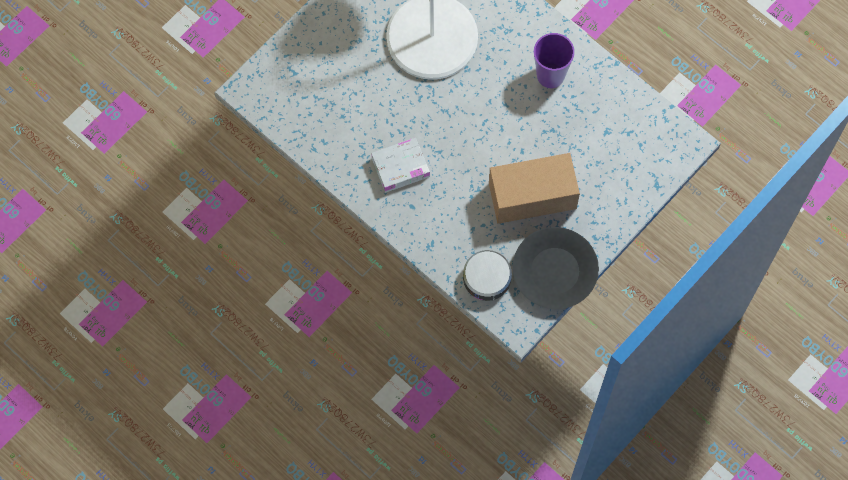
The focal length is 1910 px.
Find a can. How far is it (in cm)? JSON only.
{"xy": [487, 275], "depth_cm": 333.1}
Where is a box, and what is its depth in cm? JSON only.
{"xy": [533, 188], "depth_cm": 333.2}
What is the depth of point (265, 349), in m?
4.075
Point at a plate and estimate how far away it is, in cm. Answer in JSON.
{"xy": [555, 268], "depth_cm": 336.7}
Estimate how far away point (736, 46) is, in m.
4.288
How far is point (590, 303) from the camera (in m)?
4.101
